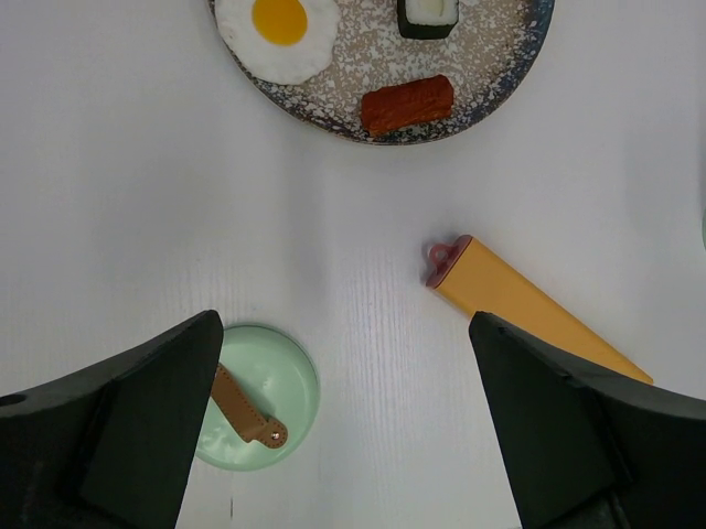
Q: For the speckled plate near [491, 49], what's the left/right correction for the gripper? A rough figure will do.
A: right: 4 inches
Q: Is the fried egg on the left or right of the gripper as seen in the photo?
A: left
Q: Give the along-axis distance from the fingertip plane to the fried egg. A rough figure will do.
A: ~10 inches
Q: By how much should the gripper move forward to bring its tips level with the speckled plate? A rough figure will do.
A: ~11 inches
